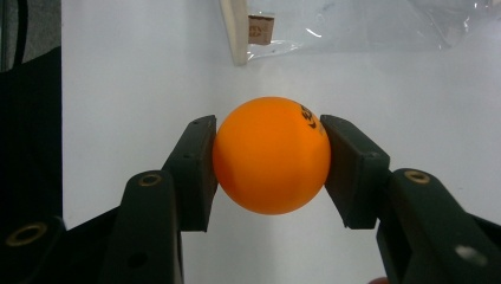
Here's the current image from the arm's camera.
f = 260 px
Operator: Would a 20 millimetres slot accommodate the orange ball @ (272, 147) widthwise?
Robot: no
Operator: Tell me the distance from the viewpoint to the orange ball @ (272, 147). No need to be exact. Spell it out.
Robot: eighty-one millimetres
